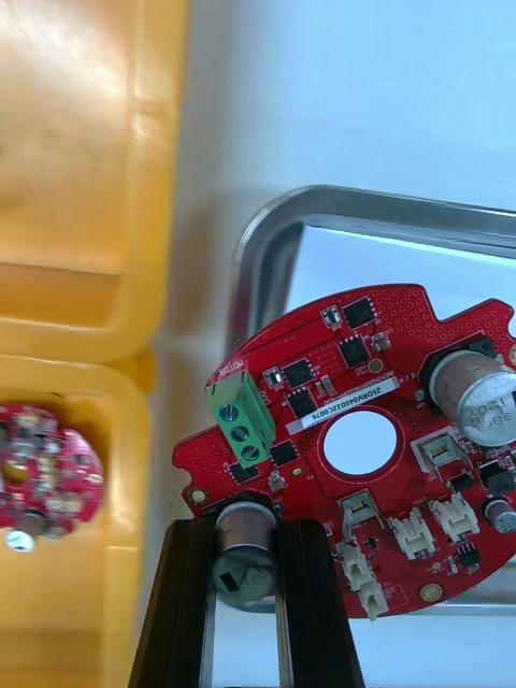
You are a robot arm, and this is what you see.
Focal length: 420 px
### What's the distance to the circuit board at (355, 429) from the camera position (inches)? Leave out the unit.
10.0

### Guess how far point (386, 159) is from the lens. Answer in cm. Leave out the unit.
21.0

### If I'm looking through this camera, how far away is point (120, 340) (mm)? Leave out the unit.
162

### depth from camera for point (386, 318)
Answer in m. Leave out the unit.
0.102

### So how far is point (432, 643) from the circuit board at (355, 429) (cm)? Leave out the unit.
22.5

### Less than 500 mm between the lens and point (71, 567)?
yes

